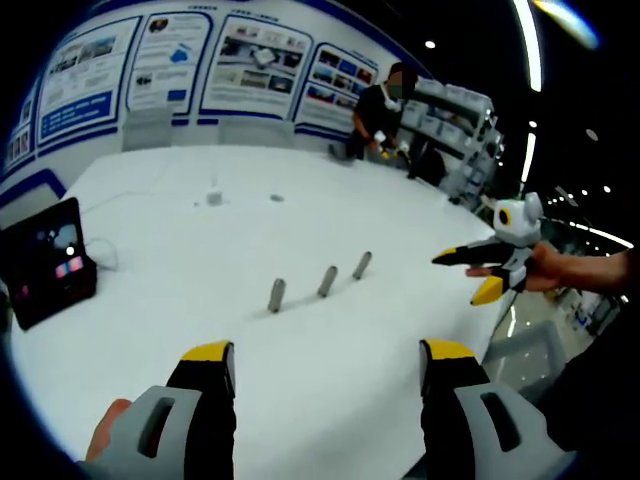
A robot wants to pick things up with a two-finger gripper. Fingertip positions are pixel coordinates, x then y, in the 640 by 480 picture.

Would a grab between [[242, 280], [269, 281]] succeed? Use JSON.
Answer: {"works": false, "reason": "misses"}

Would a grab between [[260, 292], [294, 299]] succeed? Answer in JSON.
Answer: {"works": true}

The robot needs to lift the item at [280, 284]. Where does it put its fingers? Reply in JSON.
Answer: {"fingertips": [[262, 296], [291, 299]]}

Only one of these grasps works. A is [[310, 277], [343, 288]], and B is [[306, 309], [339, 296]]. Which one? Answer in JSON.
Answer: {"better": "A", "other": "misses"}

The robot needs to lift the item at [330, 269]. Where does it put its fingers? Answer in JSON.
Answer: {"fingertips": [[311, 287], [341, 277]]}

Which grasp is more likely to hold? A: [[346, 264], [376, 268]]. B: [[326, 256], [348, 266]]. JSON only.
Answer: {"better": "A", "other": "misses"}

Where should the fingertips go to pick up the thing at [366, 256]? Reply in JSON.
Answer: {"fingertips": [[350, 261], [373, 272]]}

